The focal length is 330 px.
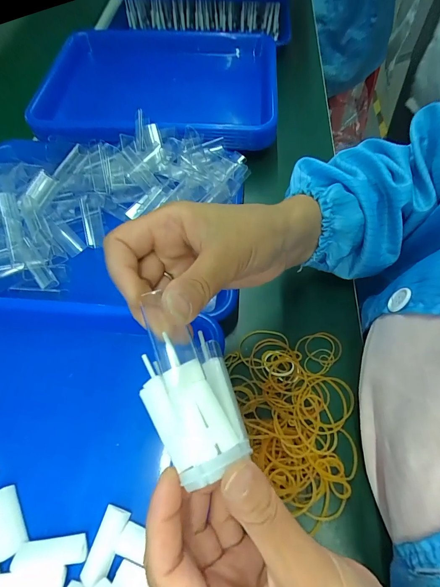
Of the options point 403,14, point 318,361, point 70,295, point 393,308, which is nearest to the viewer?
point 393,308

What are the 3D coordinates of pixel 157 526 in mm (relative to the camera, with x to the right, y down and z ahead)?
(-28, 105, 149)

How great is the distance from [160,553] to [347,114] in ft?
5.45

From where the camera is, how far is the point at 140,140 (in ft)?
1.33

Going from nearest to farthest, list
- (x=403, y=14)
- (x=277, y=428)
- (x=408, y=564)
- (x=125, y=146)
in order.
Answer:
(x=408, y=564) → (x=277, y=428) → (x=125, y=146) → (x=403, y=14)

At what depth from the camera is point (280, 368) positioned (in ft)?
1.01

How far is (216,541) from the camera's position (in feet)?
0.59

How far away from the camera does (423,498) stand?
18.7 cm

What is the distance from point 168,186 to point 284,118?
0.97 meters

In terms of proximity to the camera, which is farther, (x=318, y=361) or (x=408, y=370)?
(x=318, y=361)

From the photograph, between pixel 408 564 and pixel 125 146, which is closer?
pixel 408 564

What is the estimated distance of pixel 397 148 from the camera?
299 mm

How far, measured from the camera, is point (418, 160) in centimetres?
29.7

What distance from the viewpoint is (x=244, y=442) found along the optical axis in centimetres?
15.9

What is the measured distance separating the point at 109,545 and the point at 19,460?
103 mm

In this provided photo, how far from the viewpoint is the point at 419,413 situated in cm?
20.5

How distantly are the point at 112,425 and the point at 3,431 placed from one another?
0.09 meters

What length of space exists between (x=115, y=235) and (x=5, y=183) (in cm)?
31.3

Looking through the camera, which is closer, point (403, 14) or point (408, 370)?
point (408, 370)

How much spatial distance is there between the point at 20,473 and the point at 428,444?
29.9 centimetres

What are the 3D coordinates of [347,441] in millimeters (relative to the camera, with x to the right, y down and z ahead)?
(108, 125, 280)

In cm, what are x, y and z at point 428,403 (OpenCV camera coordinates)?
(12.7, 6.7, 20.1)

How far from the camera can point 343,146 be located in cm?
140.8
